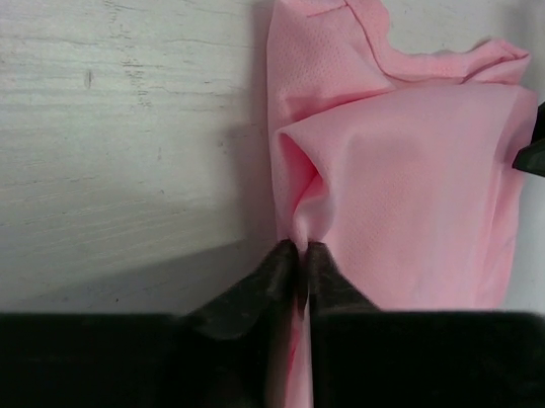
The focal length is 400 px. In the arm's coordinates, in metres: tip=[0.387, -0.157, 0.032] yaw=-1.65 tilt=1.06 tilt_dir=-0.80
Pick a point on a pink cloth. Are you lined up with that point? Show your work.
Pink cloth: pixel (395, 144)
Where the gripper would land if lowered vertically: (280, 245)
Offset right in the picture ≈ 0.052 m
Offset up in the picture ≈ 0.039 m
Picture right, in the arm's axes = (cos(yaw), sin(yaw)) = (cos(-1.65), sin(-1.65)) = (-0.079, -0.997)
Picture up, in the arm's axes = (-sin(yaw), cos(yaw)) = (0.997, -0.079)
Move = offset right × picture right + offset up × picture up = 0.052 × (-0.079, -0.997) + 0.039 × (0.997, -0.079) = (0.035, -0.055) m
New position = tip + move = (0.387, -0.157) + (0.035, -0.055) = (0.422, -0.212) m
Distance to move = √(0.035² + (-0.055)²) = 0.065 m
Lined up (within 0.02 m)? 0.065 ≥ 0.02, so no
